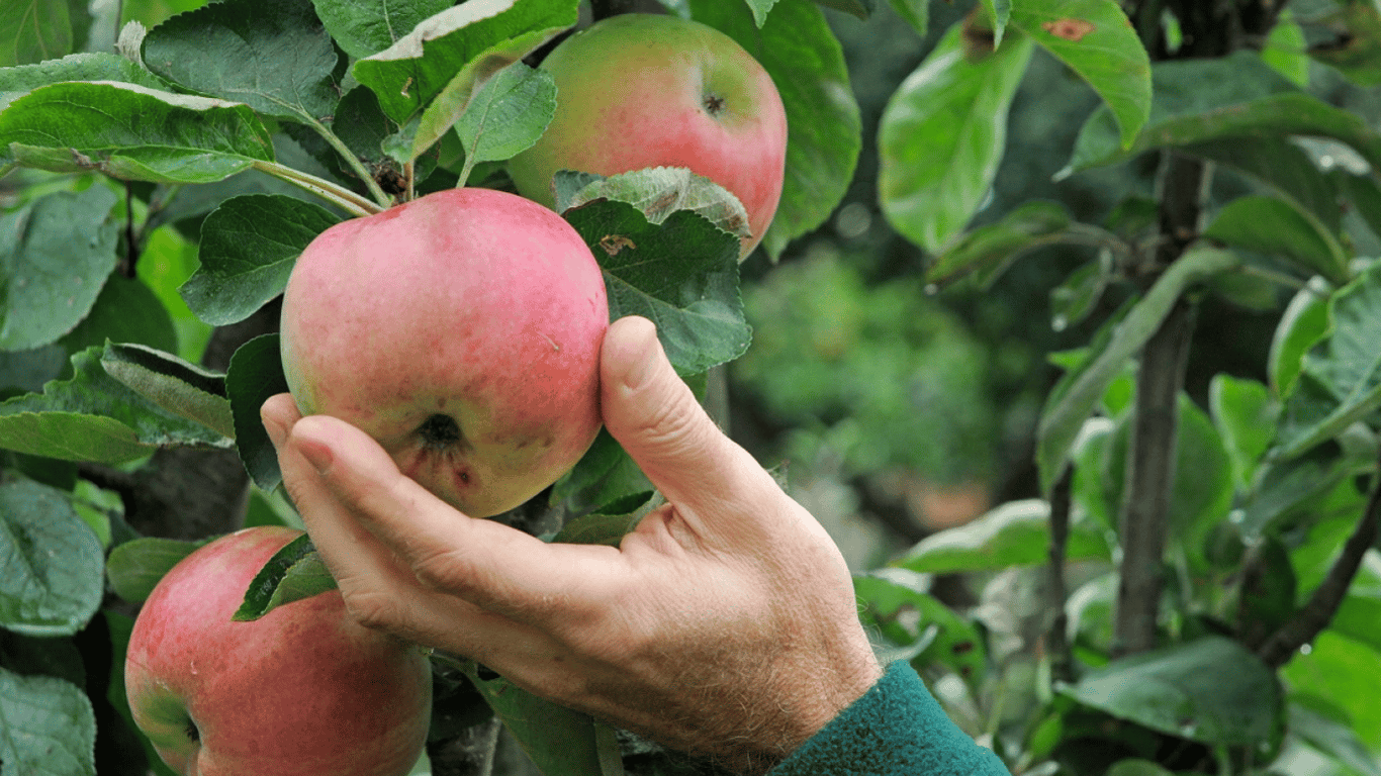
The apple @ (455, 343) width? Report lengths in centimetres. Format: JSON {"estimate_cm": 7.7}
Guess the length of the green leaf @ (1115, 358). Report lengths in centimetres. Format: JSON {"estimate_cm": 11.4}
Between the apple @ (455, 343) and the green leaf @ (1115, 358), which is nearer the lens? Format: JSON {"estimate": "apple"}
